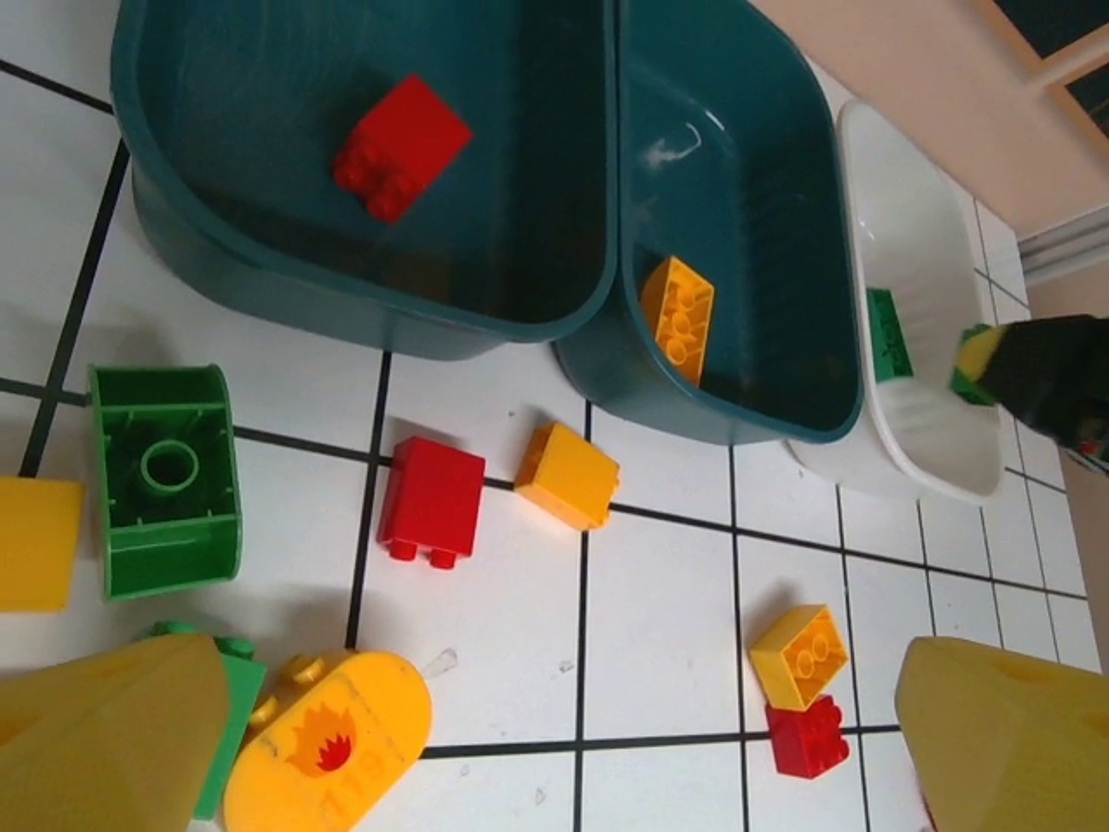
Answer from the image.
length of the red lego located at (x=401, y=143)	1.9 inches.
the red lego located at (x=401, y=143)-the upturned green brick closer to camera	The upturned green brick.
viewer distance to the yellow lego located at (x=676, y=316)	13.5 inches.
